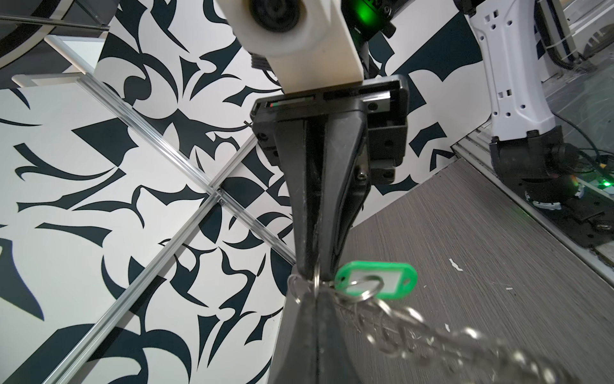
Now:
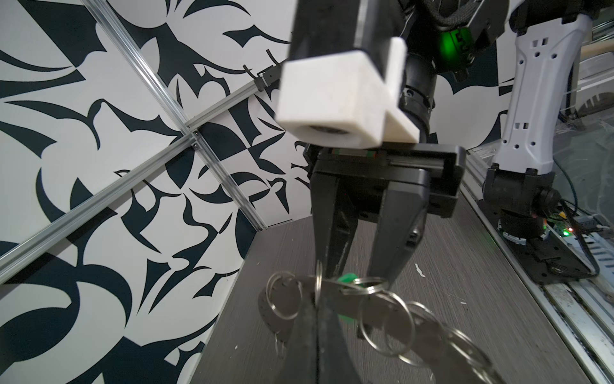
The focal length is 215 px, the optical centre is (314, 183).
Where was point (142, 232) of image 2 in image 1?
[189, 291]
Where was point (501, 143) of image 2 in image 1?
[493, 116]
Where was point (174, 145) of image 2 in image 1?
[203, 206]
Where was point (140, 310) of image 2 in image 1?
[199, 365]
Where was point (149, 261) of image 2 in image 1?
[199, 317]
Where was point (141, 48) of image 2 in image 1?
[163, 134]
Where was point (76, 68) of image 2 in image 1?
[118, 167]
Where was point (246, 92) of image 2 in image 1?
[252, 142]
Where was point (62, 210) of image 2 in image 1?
[123, 287]
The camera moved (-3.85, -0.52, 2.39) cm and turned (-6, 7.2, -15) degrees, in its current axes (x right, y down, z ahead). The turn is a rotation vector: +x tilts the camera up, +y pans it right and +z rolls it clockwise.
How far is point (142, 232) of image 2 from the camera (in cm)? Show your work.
In image 1: (189, 291)
Lens distortion: small, but non-square pixels can throw off triangulation
Estimated depth: about 54.0 cm
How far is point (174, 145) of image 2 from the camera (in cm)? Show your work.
In image 1: (203, 206)
Lens distortion: small
Corrected for the turn = (203, 206) rotated by (6, -7.2, 15) degrees = (167, 149)
Shift in x = 167 - 174 = -7 px, too small to triangulate
Estimated depth: about 66.4 cm
